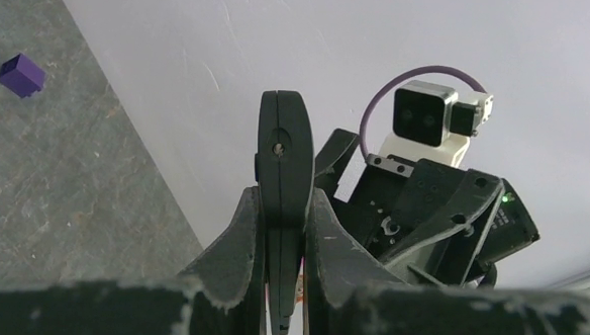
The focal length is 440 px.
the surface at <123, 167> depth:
28 inches
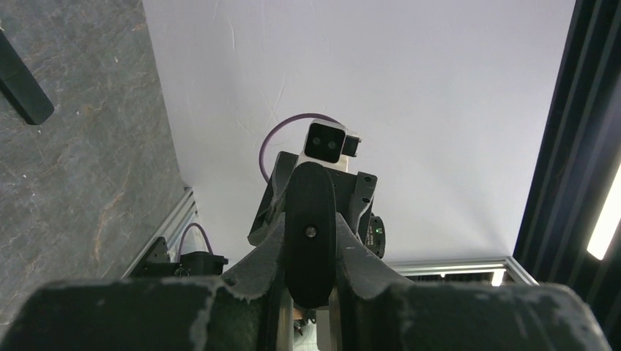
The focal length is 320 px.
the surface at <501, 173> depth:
34 inches
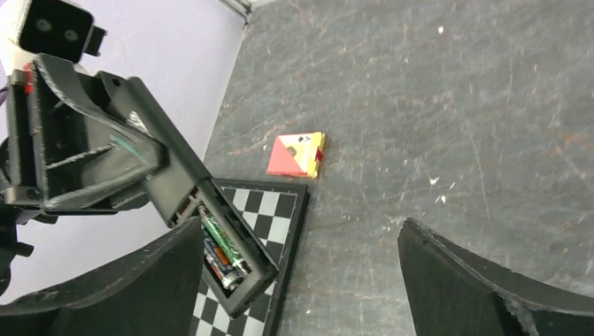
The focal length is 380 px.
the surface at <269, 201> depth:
23 inches
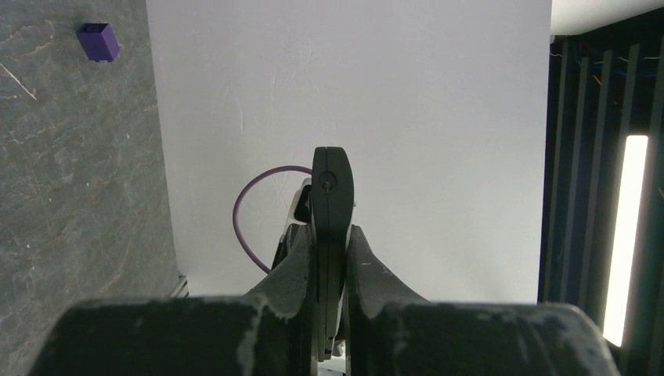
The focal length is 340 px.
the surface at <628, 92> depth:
85 inches
